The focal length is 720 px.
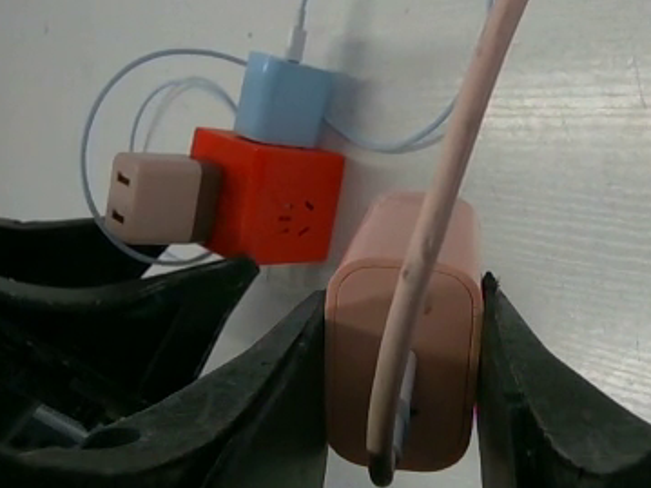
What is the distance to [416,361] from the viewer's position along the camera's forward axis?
4.88 inches

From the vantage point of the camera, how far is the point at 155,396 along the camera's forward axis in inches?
13.07

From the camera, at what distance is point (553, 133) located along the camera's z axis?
0.292 m

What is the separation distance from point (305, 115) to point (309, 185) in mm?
38

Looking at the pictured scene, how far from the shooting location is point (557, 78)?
290 millimetres

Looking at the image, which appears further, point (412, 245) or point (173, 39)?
point (173, 39)

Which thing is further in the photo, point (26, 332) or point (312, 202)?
point (312, 202)

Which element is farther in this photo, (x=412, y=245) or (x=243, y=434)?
(x=412, y=245)

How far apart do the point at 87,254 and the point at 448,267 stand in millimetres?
281

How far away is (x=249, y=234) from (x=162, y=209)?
0.136 feet

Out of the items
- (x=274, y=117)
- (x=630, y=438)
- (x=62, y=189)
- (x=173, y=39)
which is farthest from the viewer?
(x=62, y=189)

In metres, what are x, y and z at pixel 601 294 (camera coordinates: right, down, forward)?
(0.112, 0.021, 0.279)

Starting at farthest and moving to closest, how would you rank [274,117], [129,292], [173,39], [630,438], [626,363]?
1. [173,39]
2. [274,117]
3. [129,292]
4. [626,363]
5. [630,438]

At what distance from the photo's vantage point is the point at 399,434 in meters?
0.121

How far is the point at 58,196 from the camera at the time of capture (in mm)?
622

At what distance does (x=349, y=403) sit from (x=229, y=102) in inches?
13.86

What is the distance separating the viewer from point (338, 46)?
0.384 metres

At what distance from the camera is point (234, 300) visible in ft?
1.137

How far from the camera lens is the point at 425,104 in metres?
0.342

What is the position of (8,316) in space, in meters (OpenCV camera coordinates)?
(-0.118, 0.027, 0.289)

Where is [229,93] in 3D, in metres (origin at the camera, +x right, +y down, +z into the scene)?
(-0.059, -0.094, 0.453)

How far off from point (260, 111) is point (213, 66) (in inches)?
4.95

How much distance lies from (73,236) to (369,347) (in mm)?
274
